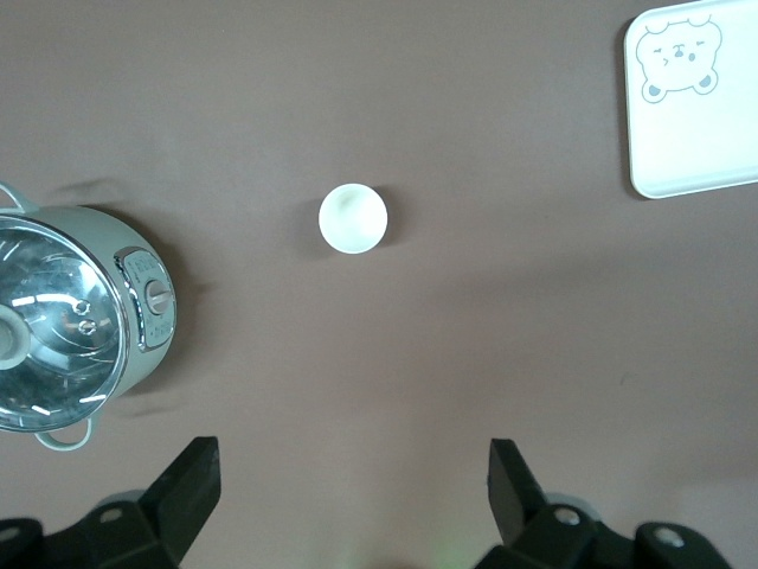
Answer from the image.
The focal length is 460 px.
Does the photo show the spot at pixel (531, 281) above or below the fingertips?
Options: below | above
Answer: above
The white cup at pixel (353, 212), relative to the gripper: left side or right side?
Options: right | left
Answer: left
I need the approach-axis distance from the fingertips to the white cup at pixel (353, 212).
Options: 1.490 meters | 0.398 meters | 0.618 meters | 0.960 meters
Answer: 0.398 meters
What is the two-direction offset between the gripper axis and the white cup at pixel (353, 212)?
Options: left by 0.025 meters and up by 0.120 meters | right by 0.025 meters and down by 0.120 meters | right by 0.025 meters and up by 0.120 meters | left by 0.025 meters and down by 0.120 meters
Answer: left by 0.025 meters and up by 0.120 meters
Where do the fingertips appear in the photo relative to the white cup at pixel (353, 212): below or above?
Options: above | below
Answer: below
